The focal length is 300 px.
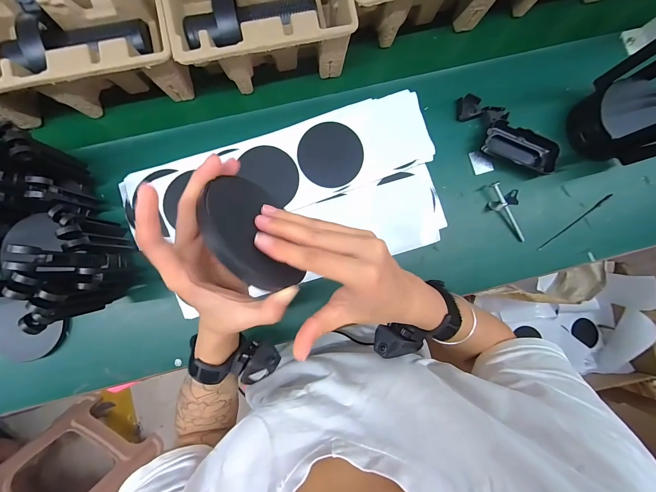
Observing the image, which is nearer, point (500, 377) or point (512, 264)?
point (500, 377)

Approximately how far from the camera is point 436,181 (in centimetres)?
45.7

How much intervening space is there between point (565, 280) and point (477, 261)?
1.648 ft

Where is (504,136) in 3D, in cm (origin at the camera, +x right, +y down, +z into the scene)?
(27.6, -17.0, 46.3)

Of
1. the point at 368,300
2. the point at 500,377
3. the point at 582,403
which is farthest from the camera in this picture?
the point at 500,377

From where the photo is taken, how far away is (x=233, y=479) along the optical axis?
239 millimetres

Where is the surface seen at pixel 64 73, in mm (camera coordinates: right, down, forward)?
(-305, -201, 344)

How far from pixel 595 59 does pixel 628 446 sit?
0.53 meters

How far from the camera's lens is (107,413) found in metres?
1.09

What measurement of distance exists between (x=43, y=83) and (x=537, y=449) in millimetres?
599

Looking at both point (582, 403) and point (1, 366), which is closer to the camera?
point (582, 403)

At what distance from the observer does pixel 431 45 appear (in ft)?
1.64

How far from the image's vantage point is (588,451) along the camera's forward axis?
196 millimetres

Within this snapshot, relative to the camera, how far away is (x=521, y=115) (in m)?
0.46

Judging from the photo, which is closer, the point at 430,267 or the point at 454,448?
the point at 454,448

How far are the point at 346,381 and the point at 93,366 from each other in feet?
1.22

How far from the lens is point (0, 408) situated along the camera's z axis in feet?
1.36

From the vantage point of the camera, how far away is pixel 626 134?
404mm

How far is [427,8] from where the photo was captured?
0.45 meters

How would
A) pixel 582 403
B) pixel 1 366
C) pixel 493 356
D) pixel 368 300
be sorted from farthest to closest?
pixel 1 366
pixel 493 356
pixel 582 403
pixel 368 300

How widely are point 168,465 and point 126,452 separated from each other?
1029 mm

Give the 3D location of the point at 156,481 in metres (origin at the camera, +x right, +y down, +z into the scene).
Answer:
(-0.170, 0.234, 0.295)

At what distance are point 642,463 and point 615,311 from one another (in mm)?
1004
